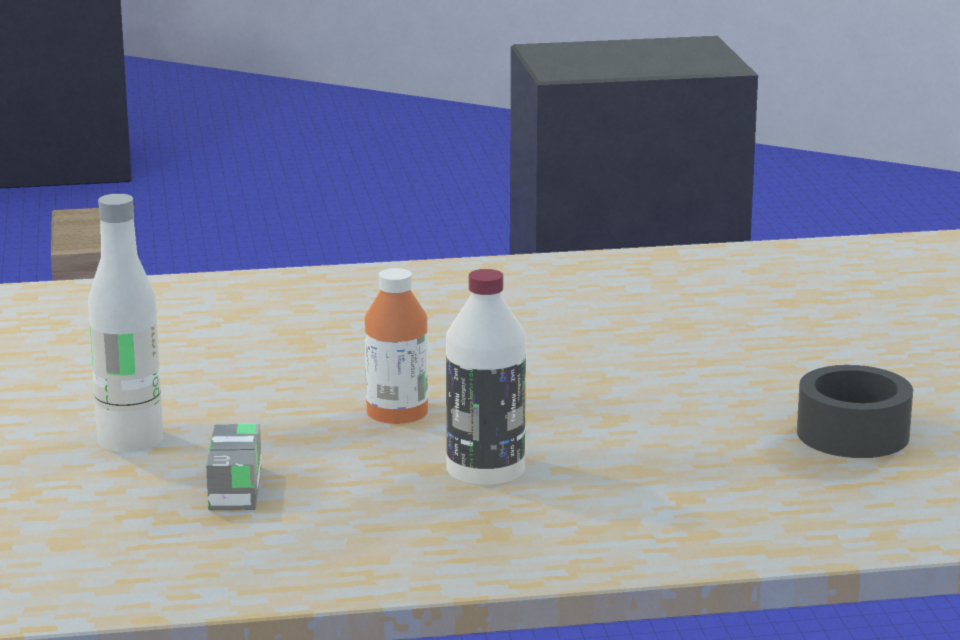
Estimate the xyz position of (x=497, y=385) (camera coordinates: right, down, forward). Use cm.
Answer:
(1.5, 5.7, 197.6)

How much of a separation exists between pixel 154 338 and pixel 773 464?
1.856ft

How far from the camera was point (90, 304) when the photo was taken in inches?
80.07

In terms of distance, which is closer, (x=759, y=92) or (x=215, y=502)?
(x=215, y=502)

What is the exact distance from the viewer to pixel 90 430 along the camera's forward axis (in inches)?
83.28

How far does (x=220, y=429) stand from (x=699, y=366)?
0.509 m

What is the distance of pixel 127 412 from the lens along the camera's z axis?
6.750ft

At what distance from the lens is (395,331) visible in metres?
2.095

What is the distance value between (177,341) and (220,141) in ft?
9.423

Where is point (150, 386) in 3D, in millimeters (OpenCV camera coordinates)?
(-296, 60, 2060)

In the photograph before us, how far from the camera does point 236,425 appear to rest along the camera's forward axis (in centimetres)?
202.1

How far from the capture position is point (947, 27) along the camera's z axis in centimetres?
484.8

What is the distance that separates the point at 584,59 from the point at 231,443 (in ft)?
4.814

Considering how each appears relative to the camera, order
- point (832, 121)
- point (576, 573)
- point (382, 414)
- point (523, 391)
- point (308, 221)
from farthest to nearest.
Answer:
point (832, 121) → point (308, 221) → point (382, 414) → point (523, 391) → point (576, 573)

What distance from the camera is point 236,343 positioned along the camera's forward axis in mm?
2312

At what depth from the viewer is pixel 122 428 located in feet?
6.768

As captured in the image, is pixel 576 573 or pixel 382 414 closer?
pixel 576 573

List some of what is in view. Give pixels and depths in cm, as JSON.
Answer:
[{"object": "bottle", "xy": [485, 386], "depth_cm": 197.4}, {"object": "box", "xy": [234, 467], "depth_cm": 194.6}]
